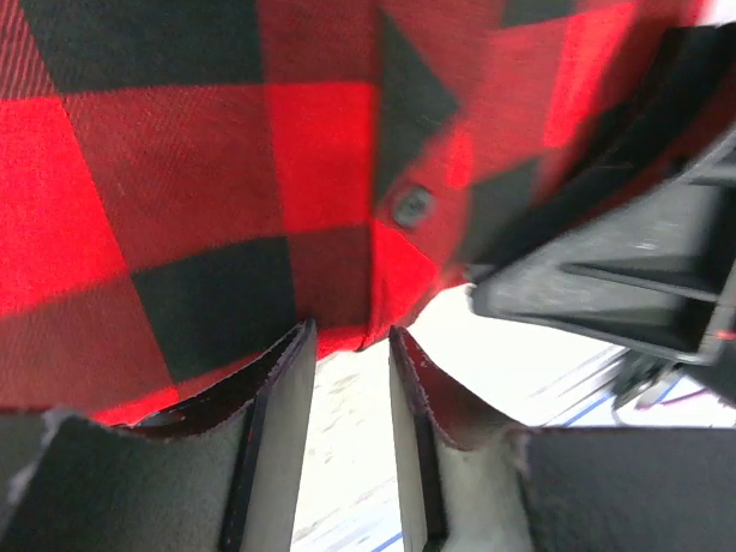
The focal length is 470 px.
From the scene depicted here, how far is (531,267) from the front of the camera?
162 mm

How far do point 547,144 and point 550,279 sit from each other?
4.8cm

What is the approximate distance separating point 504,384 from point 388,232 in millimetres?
193

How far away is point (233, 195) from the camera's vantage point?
0.114 m

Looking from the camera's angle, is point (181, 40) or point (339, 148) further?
point (339, 148)

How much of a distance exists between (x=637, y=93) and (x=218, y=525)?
0.649 feet

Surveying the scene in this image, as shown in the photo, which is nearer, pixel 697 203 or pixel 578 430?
pixel 578 430

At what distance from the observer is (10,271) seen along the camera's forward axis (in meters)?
0.095

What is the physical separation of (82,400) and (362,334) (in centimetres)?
8.5

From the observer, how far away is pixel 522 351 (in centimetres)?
29.0

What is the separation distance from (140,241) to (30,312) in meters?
0.027

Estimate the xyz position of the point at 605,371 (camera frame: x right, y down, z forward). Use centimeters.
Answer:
(19.6, 7.9, 38.4)

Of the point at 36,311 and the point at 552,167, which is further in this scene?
the point at 552,167

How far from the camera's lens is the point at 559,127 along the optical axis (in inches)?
6.48

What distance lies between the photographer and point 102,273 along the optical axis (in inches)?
4.17

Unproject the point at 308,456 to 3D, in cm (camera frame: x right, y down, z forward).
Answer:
(-2.9, 8.9, 23.0)

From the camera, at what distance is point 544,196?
18.1 cm

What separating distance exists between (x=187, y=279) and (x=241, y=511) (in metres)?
0.068

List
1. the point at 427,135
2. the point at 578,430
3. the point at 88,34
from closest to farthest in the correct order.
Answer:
the point at 578,430, the point at 88,34, the point at 427,135

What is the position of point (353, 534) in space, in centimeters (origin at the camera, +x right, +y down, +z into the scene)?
(-0.9, 16.2, 29.1)

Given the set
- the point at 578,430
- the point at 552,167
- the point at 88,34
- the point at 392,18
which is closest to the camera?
the point at 578,430

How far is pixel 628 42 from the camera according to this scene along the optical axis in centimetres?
16.1

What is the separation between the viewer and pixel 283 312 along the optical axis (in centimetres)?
14.1
